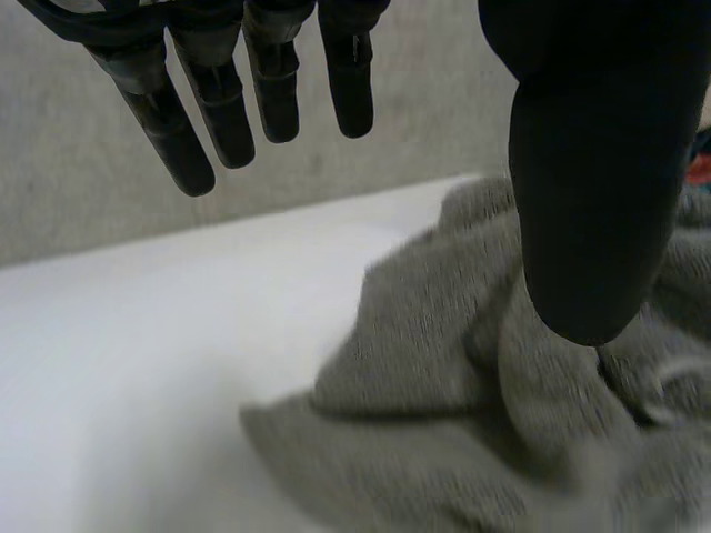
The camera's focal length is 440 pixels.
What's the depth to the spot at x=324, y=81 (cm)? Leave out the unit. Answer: 73.9
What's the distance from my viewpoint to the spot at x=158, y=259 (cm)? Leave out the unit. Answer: 56.0
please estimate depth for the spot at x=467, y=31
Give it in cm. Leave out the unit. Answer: 86.3
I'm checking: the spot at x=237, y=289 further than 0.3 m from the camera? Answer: yes
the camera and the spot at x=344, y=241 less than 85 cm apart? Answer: yes
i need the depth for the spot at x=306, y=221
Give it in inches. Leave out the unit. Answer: 26.8
